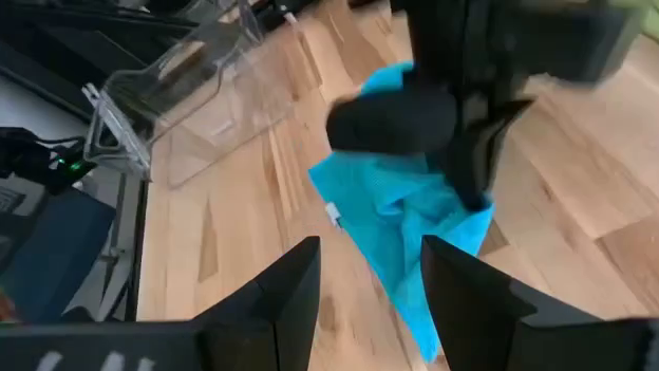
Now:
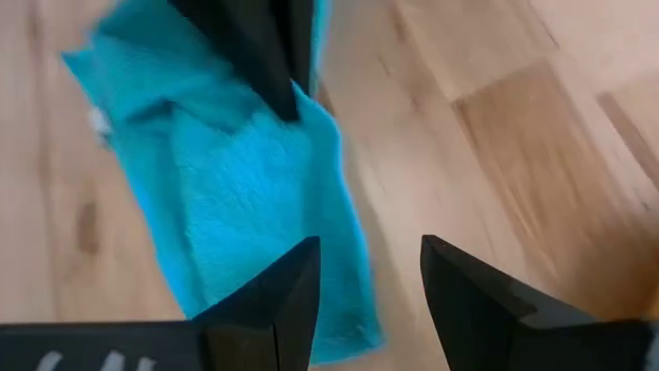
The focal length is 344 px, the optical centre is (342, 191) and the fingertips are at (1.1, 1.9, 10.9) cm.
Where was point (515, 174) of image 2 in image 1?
[651, 289]
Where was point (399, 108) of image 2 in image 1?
[556, 242]
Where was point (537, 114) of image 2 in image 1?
out of view
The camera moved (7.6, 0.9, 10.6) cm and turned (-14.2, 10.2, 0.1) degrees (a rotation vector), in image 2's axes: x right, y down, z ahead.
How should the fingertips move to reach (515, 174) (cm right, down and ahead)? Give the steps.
Same point in image 1: (651, 289)
Lens distortion: small, but the shift is too small to rely on once the turn is undone
Depth ≈ 12.4 cm
Right of the camera = (x − centre x) × depth ÷ focal length = (515 − 342) × 12.4 ÷ 344 = 6.2 cm
Down from the camera = (y − centre y) × depth ÷ focal length = (174 − 191) × 12.4 ÷ 344 = -0.6 cm
From the fingertips = (right, down, depth) − fingertips = (6.2, -0.6, 12.4) − (1.1, 1.9, 10.9) = (5.1, -2.5, 1.5) cm
Between the fingers? no
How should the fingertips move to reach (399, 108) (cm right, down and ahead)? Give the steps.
Same point in image 1: (556, 242)
Lens distortion: small
Without the rotation = (556, 242) rotated by (14.2, -10.2, -0.1) degrees = (478, 155)
Shift in x = 478 − 399 = 79 px
Pixels from centre = 478 − 342 = 136 px
Depth = (focal length × move right − pixels from centre × move ahead) ÷ shift = (344 × 7.6 − 136 × 10.6) ÷ 79 = (2614.4 − 1441.6) ÷ 79 = 1172.8 ÷ 79 = 14.8 cm
Right of the camera = (x − centre x) × depth ÷ focal length = (399 − 342) × 14.8 ÷ 344 = 2.5 cm
Down from the camera = (y − centre y) × depth ÷ focal length = (108 − 191) × 14.8 ÷ 344 = -3.6 cm
From the fingertips = (right, down, depth) − fingertips = (2.5, -3.6, 14.8) − (1.1, 1.9, 10.9) = (1.4, -5.5, 3.9) cm
Between the fingers? no
